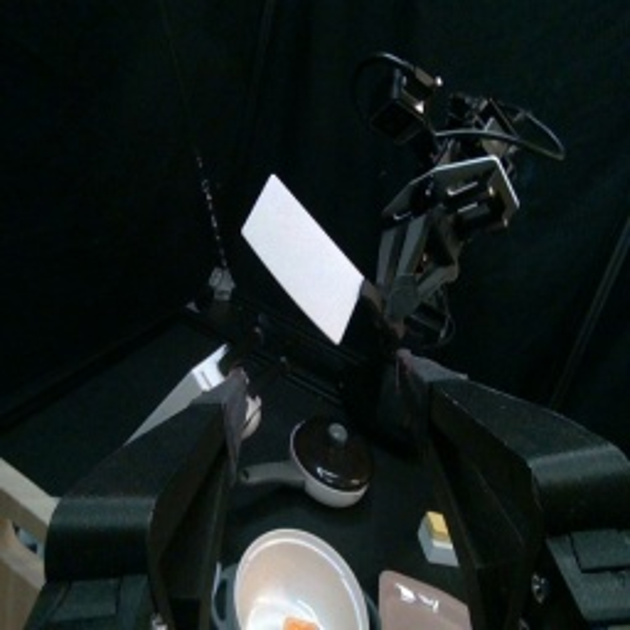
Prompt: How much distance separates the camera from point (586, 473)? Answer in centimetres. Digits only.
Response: 7.2

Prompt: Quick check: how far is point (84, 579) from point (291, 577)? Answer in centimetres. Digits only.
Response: 31.1

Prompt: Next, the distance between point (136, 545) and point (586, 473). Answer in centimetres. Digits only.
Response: 8.4

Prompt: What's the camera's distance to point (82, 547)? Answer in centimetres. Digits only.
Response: 7.0

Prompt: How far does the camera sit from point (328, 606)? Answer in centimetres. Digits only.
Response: 33.7

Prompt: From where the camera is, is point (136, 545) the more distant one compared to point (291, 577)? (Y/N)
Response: N.

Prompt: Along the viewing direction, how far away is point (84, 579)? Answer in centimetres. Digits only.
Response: 7.0

